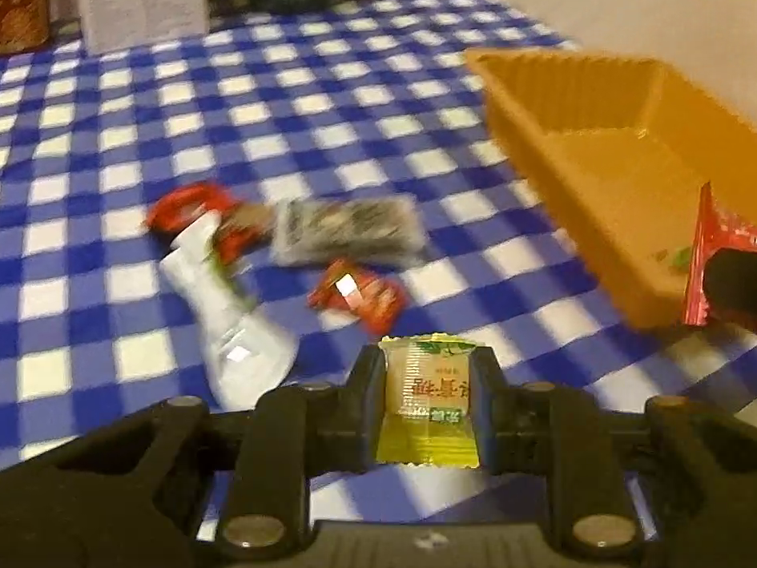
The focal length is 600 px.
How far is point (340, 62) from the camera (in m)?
0.562
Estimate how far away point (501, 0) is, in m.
0.786
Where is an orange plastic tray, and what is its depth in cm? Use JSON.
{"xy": [616, 139], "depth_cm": 50.3}
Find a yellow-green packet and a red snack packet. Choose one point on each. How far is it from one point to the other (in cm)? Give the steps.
Yellow-green packet: pixel (429, 385), depth ≈ 13.2 cm
Red snack packet: pixel (349, 288), depth ≈ 30.5 cm
Offset in the image plane ≈ 4.0 cm
Depth offset = 30.5 − 13.2 = 17.3 cm
Distance = √(offset in the image plane² + depth offset²) = √(4.0² + 17.3²) = 17.8 cm
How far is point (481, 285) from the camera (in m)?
0.340
